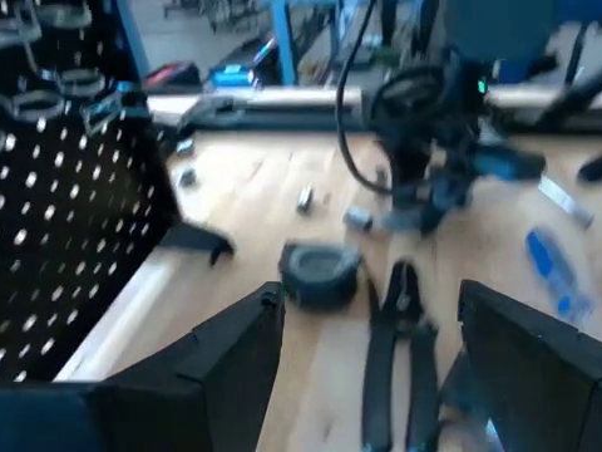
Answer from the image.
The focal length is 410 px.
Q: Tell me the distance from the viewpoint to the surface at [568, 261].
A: About 32.7cm
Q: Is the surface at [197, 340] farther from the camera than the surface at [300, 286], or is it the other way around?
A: The surface at [300, 286]
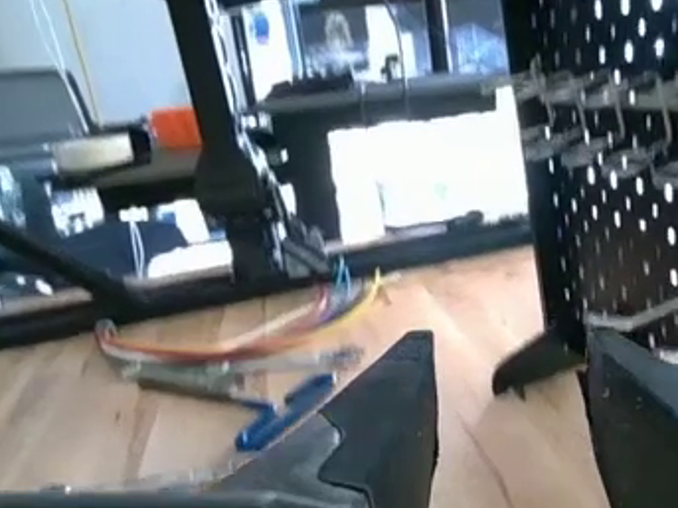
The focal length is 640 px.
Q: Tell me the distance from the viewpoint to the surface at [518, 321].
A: About 57.8cm
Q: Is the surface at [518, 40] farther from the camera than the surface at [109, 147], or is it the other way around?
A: The surface at [109, 147]
